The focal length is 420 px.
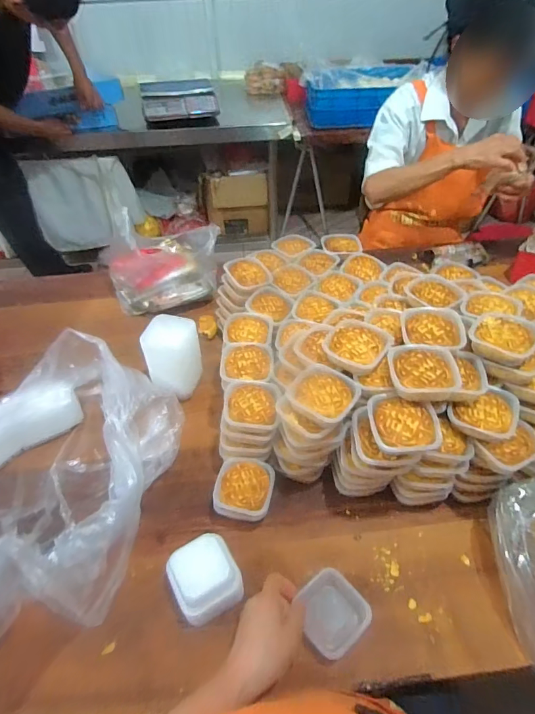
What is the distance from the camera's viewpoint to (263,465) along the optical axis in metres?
0.620

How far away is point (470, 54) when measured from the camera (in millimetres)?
942

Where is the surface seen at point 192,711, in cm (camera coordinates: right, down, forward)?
(-7.1, 33.6, 39.5)

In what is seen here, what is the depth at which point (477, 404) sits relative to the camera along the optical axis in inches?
21.60

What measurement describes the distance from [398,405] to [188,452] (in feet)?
1.196

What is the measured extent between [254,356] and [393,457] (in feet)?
0.856

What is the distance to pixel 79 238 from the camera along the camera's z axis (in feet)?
7.155

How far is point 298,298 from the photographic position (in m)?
0.759

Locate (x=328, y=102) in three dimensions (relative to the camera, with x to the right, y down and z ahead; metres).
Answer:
(0.270, -1.127, 1.849)

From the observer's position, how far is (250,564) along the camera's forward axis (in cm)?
57.1

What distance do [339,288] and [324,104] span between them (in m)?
1.459

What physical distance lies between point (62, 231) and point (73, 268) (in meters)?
0.190

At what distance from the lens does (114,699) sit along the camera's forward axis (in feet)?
1.700

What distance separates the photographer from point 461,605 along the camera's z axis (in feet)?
1.739

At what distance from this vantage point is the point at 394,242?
127.5cm

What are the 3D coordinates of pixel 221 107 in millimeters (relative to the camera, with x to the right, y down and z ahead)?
(-238, -1283, 2144)

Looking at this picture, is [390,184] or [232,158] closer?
[390,184]

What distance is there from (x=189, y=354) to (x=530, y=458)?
53.2 cm

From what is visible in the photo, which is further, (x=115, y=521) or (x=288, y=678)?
(x=115, y=521)

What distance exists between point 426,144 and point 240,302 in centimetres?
70.4

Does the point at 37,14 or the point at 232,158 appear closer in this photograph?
the point at 37,14

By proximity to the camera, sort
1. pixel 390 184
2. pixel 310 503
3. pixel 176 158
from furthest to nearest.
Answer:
pixel 176 158 → pixel 390 184 → pixel 310 503

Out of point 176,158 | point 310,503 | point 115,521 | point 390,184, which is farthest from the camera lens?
point 176,158
